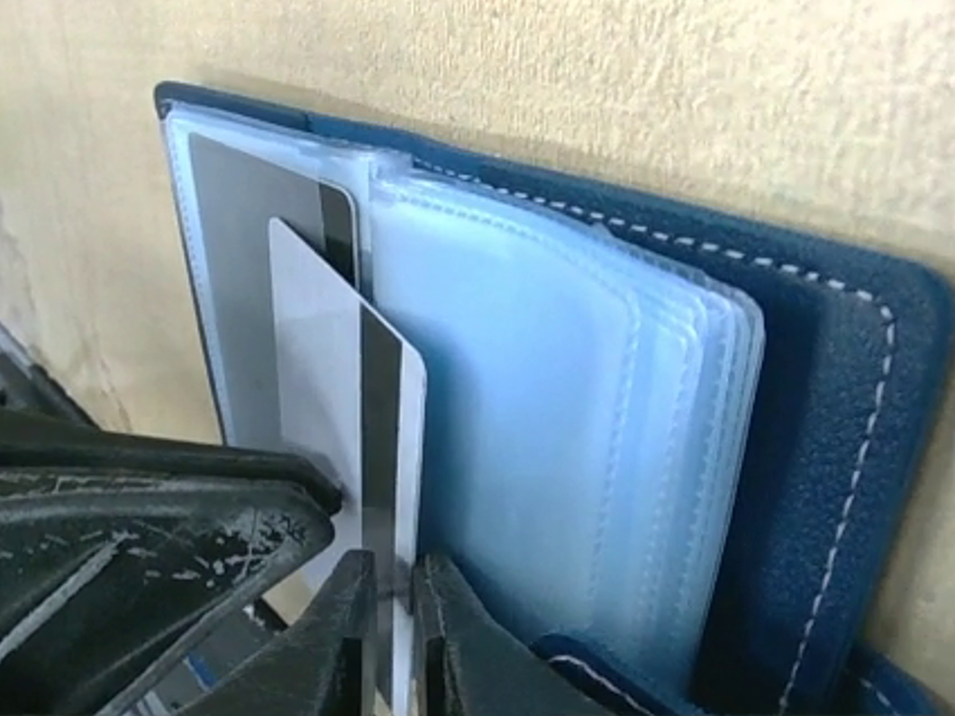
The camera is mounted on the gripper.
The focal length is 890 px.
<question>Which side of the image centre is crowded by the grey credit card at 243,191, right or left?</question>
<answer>left</answer>
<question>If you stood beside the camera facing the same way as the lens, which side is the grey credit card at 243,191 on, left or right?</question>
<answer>left</answer>
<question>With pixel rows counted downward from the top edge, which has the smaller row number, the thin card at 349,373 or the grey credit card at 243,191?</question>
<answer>the grey credit card</answer>
